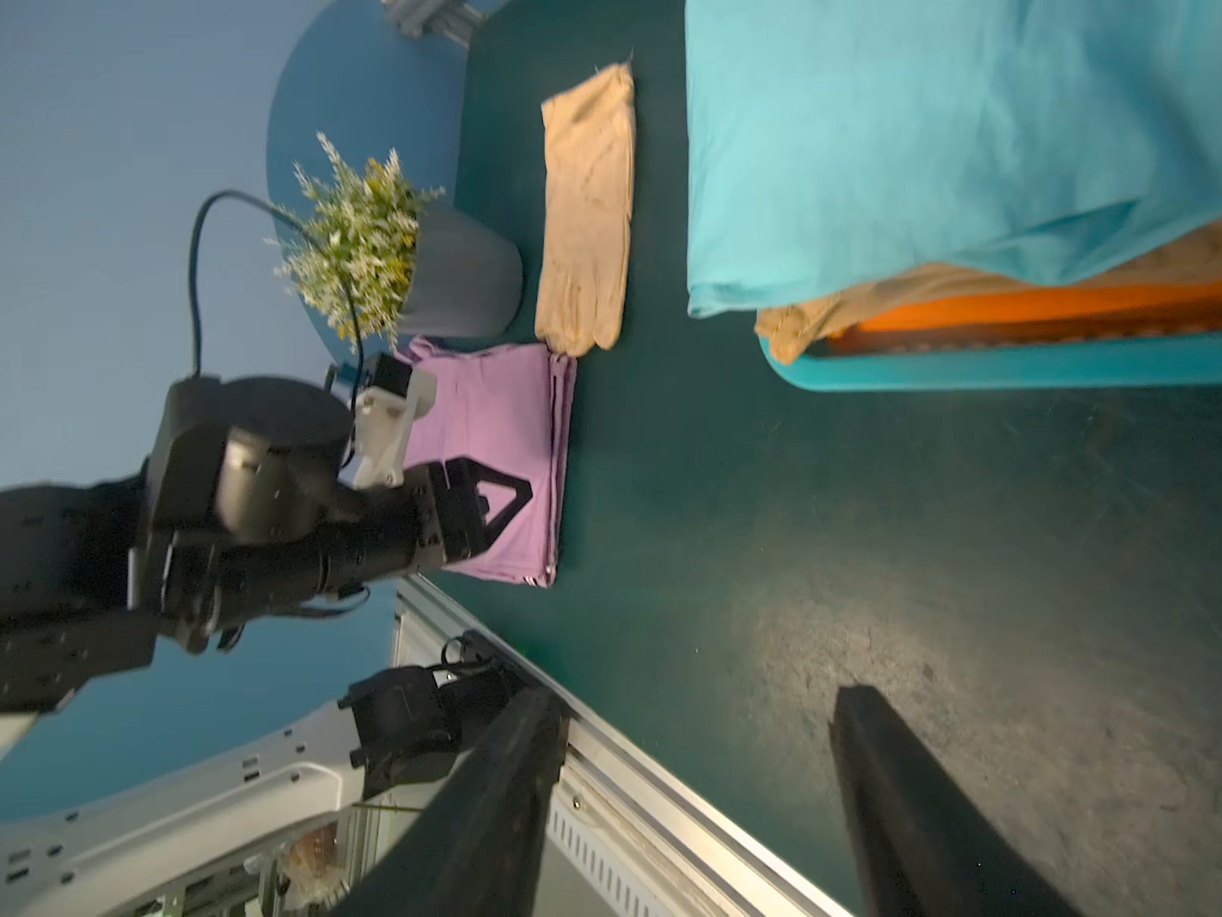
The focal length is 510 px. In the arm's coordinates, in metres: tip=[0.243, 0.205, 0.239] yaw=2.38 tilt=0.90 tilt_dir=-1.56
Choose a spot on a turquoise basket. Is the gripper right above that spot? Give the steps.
Turquoise basket: at (1098, 364)
Where the gripper would land: (982, 603)
Offset right in the picture ≈ 0.057 m
Offset up in the picture ≈ 0.086 m
Picture right, in the arm's axes = (cos(yaw), sin(yaw)) = (cos(2.38), sin(2.38)) = (-0.724, 0.690)
Picture up, in the arm's axes = (-sin(yaw), cos(yaw)) = (-0.690, -0.724)
Move = offset right · picture right + offset up · picture up = 0.057 · (-0.724, 0.690) + 0.086 · (-0.690, -0.724) = (-0.101, -0.023) m
Target = tip + move = (0.243, 0.205) + (-0.101, -0.023) = (0.142, 0.182) m
Distance to move = √((-0.101)² + (-0.023)²) = 0.104 m
Lined up (within 0.02 m)? 0.104 ≥ 0.02, so no
